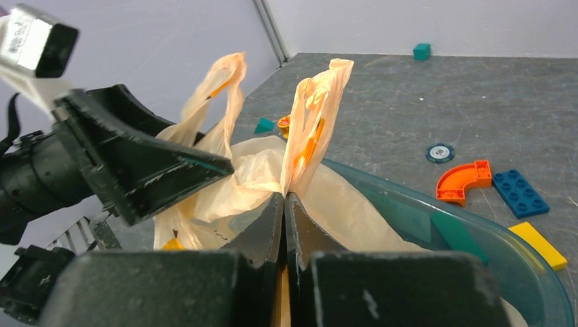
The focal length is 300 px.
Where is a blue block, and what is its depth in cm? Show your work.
Location: (526, 204)
Edges: (501, 172), (534, 214)
Size in pixels = sqrt((534 - 501)^2 + (214 - 172)^2) = 53 px
Physical size ≈ 6.1 cm
Depth = focal length * physical size / size in pixels = 300 * 6.1 / 53 = 34.5 cm
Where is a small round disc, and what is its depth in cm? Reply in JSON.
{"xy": [440, 152], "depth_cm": 43.8}
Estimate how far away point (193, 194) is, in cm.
22.0
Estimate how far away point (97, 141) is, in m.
0.194
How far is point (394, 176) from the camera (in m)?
0.445
